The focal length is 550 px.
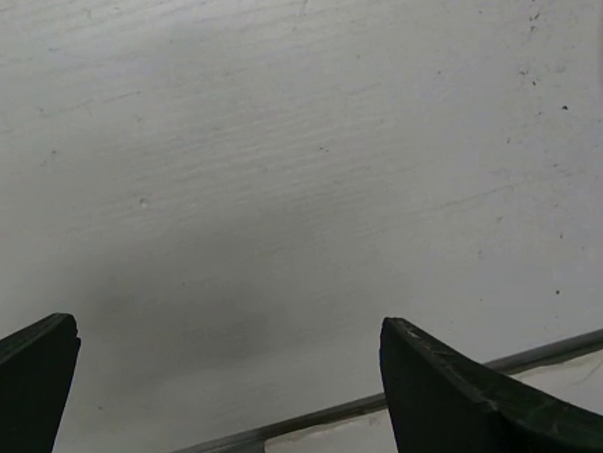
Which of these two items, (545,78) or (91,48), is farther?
(545,78)

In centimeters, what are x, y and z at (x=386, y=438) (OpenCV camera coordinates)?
(4.6, 11.5, 29.4)

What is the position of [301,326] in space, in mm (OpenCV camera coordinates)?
(0, 50, 270)

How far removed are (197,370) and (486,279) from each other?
152 millimetres

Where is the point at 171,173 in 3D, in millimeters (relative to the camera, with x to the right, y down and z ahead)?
(-56, -23, 236)

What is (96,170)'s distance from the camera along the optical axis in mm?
229

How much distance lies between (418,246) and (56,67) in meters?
0.179

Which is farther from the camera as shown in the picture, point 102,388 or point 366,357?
point 366,357

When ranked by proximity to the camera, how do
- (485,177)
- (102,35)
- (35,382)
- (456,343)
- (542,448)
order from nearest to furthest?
(542,448), (35,382), (102,35), (485,177), (456,343)

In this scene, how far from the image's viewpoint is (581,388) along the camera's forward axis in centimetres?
30.8

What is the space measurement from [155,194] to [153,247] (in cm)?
2.5

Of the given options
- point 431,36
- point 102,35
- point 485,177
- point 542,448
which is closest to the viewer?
point 542,448

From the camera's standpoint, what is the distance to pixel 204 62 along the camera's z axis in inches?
8.90

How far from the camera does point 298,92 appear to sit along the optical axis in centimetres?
23.7

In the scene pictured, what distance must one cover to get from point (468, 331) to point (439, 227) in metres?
0.061

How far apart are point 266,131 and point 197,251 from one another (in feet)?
0.204

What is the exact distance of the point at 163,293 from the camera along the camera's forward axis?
0.821 feet

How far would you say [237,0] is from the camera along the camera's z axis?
8.75 inches

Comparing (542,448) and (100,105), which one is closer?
(542,448)

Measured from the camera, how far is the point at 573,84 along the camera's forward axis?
260 millimetres

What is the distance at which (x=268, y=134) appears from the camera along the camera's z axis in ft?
0.786

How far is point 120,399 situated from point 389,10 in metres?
0.217

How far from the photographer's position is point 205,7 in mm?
220
